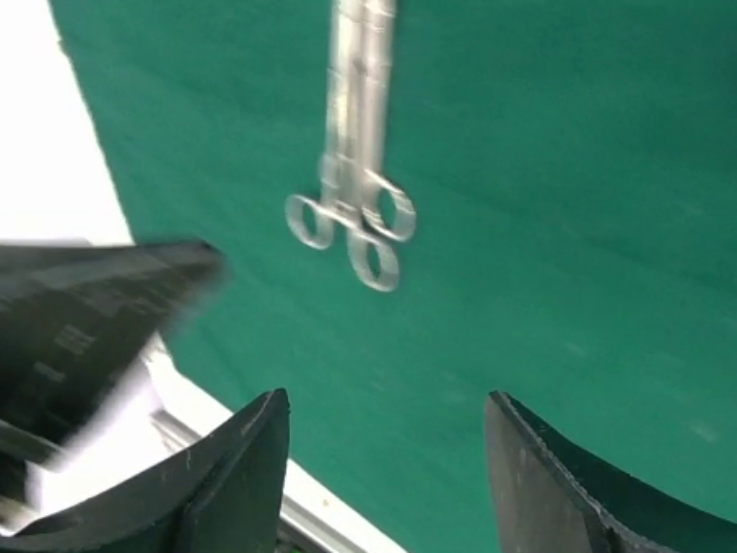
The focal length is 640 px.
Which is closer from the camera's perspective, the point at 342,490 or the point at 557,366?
the point at 557,366

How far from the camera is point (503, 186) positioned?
23.3 centimetres

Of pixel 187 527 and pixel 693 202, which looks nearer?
pixel 187 527

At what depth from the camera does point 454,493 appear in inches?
14.23

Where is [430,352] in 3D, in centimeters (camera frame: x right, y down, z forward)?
(3.0, 3.7, 31.3)

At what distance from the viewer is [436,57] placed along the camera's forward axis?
0.23 metres

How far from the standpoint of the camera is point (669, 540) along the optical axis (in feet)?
0.20

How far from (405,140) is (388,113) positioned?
0.042ft

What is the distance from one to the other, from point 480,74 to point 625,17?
5.3 cm

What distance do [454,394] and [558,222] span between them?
12.3 cm

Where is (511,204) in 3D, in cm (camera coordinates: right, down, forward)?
(5.2, -2.6, 23.4)

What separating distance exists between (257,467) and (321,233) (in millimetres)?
224

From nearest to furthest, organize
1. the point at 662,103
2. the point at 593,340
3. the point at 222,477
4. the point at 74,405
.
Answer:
the point at 222,477 → the point at 662,103 → the point at 74,405 → the point at 593,340

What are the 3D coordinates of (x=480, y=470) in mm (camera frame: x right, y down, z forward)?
(59, 103, 330)

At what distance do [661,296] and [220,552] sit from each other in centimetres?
17.0

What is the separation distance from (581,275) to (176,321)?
0.14m

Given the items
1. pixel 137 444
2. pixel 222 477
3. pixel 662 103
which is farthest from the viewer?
pixel 137 444

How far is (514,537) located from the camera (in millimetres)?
112

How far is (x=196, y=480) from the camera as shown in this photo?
9.1cm

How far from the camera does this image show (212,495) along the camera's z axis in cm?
8.6

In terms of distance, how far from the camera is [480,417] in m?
0.31

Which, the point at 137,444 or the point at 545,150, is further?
the point at 137,444

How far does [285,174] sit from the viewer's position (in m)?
0.33
